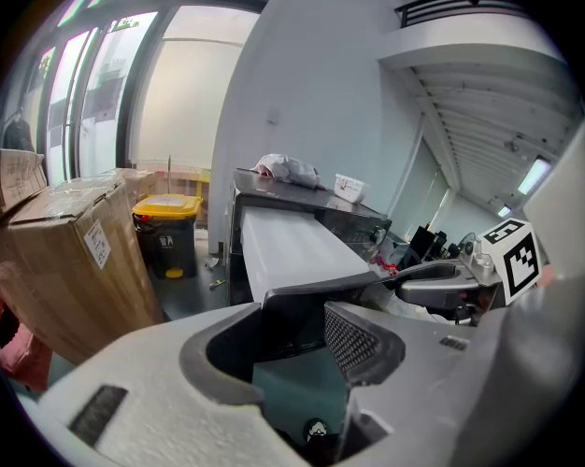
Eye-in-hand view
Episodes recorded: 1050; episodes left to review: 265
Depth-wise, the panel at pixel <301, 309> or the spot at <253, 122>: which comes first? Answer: The panel at pixel <301, 309>
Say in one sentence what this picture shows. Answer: It shows a wide-angle view from a gripper in an indoor workspace, with a cardboard box, a yellow-lidded bin and a dark machine-like unit with a long white surface.
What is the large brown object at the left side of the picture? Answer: It is a large cardboard box.
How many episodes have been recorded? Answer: 1050 episodes have been recorded.
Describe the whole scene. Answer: The gripper's pale and dark parts fill the bottom of a fisheye view of a bright room with tall windows and white walls. On the left are a big cardboard box and a black bin with a yellow lid, and in the middle is a dark unit with a white surface, with a crumpled bag and a white container on top. On the right are a black-and-white marker cube and a cluttered work area under a white ceiling with lights.
